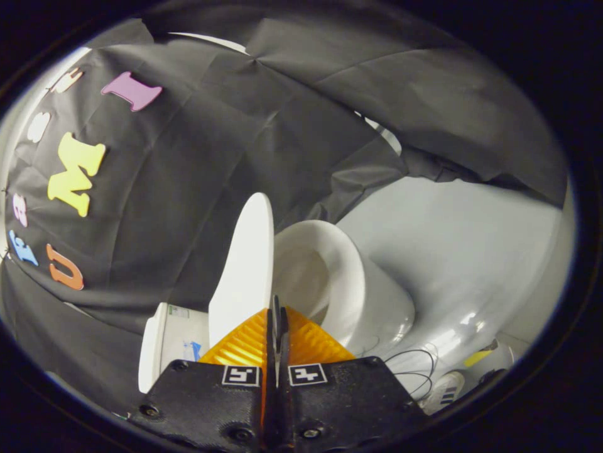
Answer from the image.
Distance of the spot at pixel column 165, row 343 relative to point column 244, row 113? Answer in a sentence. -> A straight line from point column 244, row 113 to the spot at pixel column 165, row 343 would be 984 mm long.
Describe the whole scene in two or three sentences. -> A gripper with amber, ribbed fingers and black-and-white square markers points towards a white, toilet-like object with a raised lid or seat. Black sheeting covers much of the background, with colourful letters attached on the left. A shiny grey surface is on the right, with some thin dark wires and other items near the bottom.
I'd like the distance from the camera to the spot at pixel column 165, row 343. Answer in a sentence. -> The distance from the camera to the spot at pixel column 165, row 343 comes out to 343 mm.
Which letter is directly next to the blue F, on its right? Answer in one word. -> U
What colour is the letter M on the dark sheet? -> Yellow
